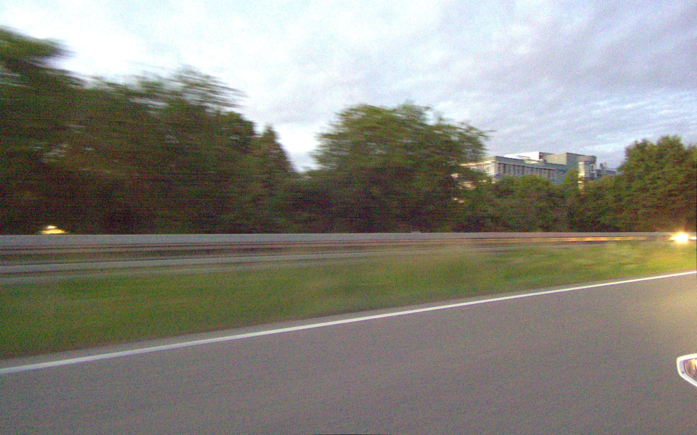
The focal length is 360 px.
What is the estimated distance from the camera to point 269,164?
30.6 metres

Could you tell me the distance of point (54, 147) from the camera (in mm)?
14756

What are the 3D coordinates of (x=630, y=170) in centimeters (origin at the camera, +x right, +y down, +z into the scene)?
(3621, -619, 4637)

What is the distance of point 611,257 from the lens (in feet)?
41.1

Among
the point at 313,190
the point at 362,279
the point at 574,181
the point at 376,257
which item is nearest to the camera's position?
the point at 362,279

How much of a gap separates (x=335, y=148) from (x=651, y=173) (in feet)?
140

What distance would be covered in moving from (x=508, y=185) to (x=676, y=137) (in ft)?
66.1

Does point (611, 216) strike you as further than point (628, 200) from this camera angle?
Yes

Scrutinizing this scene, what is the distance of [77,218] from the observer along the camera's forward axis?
17246 millimetres

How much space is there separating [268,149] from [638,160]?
46.9 metres

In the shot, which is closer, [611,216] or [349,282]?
[349,282]

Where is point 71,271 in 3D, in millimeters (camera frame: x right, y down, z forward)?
(-4855, 855, 6197)

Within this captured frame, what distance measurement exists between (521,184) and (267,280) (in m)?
52.0

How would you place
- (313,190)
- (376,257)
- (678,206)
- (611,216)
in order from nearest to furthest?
(376,257), (313,190), (678,206), (611,216)

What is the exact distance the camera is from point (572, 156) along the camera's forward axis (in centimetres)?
7644

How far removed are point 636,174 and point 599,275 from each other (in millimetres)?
46875

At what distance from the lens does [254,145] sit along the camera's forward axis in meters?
32.4

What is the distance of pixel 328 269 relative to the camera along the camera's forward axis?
828 cm

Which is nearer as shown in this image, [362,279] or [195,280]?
[195,280]

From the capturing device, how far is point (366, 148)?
23.4m

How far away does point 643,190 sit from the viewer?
4490cm

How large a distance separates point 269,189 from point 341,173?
9.82m

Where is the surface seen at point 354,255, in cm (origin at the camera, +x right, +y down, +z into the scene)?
(7, 83, 865)
